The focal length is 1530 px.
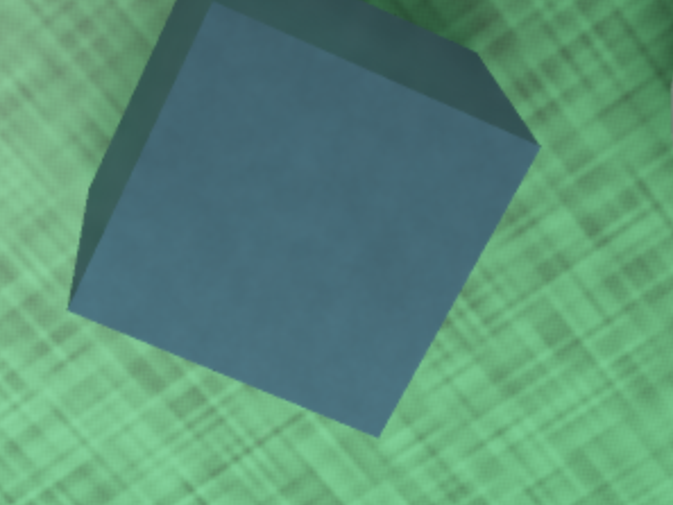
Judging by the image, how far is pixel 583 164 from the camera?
17.0 centimetres

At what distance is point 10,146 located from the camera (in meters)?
0.16

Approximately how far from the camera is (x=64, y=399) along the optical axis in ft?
0.58

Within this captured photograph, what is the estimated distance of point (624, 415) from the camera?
18.3 centimetres

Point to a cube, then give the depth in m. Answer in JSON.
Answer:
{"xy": [297, 189], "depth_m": 0.135}
